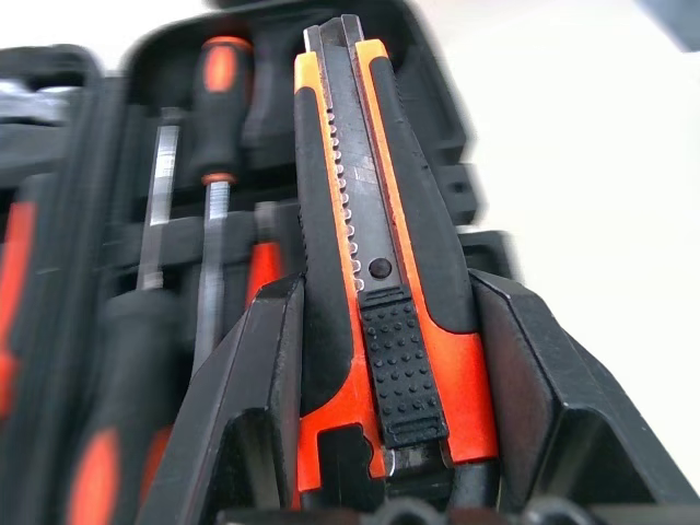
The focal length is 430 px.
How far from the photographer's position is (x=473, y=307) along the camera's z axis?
0.091 metres

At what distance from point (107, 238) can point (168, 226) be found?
22mm

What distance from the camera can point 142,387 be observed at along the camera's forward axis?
12.6 cm

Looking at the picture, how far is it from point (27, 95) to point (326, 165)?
0.177 metres

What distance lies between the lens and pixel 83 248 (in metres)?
0.147

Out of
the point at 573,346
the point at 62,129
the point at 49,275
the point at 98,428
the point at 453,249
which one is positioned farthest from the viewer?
the point at 62,129

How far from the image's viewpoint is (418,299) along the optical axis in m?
0.093

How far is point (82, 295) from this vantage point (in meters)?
0.140

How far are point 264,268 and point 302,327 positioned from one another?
55 millimetres

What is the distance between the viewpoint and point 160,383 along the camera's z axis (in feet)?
0.420

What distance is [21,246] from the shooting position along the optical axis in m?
0.153

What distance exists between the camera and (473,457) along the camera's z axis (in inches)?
3.03

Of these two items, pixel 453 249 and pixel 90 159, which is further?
pixel 90 159

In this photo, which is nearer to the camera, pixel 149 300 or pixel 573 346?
pixel 573 346

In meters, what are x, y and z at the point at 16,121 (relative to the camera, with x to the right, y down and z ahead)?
(-0.153, -0.067, 0.196)

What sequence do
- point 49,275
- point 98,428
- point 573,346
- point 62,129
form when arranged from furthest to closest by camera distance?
point 62,129
point 49,275
point 98,428
point 573,346

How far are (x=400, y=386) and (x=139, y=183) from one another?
14.2 cm

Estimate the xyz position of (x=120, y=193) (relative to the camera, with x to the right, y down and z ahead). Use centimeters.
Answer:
(-8.8, -2.8, 16.5)

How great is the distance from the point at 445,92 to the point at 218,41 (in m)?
0.113

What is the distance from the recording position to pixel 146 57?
0.203 metres

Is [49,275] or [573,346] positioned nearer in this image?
[573,346]

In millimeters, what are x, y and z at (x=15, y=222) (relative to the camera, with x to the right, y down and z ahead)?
(-125, -16, 160)
